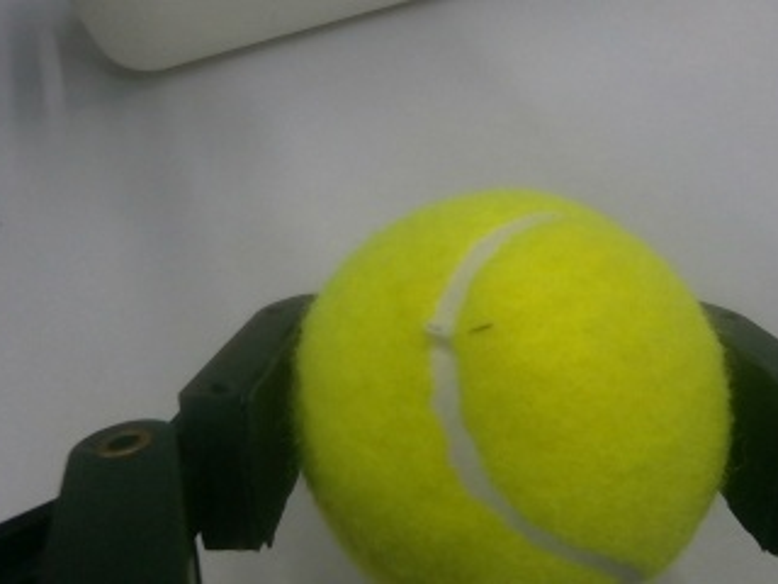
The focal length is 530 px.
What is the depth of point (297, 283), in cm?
15.6
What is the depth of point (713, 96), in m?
0.199
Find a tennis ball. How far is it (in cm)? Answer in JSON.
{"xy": [514, 419], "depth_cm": 6.2}
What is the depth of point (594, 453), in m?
0.062
